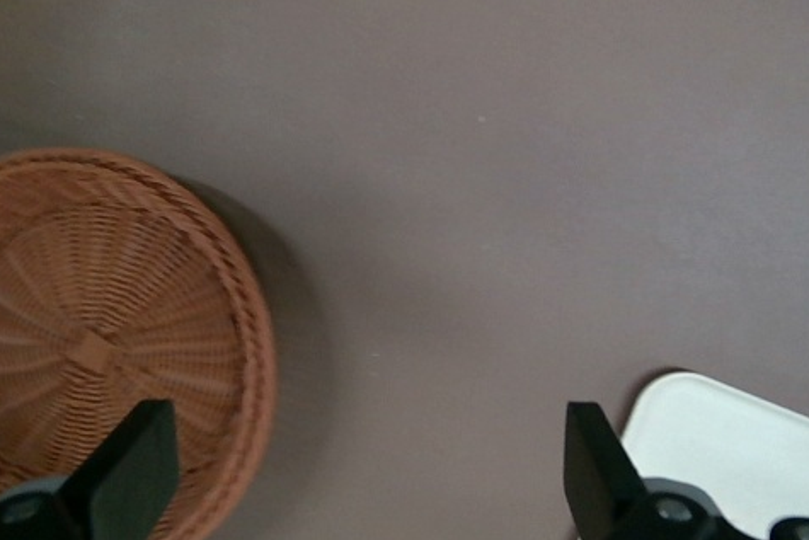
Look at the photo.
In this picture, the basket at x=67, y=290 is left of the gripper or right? Left
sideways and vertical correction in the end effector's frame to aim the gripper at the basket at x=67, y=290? Left by 24.6 centimeters / down by 6.6 centimeters
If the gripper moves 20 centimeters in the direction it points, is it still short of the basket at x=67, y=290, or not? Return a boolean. True
